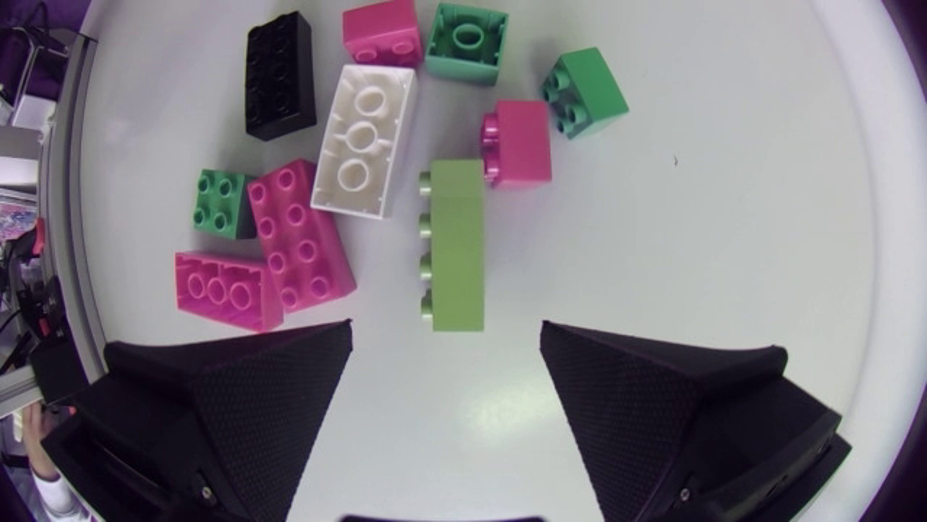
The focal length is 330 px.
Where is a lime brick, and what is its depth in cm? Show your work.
Location: (452, 183)
Edge pixels: (452, 160), (452, 329)
Size in the image = 329 − 160 = 169 px
True size ≈ 6.1 cm
Depth = focal length × true size / size in the image = 330 × 6.1 / 169 = 11.9 cm
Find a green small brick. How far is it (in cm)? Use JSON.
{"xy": [223, 218], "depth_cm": 12.6}
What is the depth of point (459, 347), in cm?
15.0
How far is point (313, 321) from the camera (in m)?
0.151
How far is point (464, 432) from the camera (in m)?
0.153
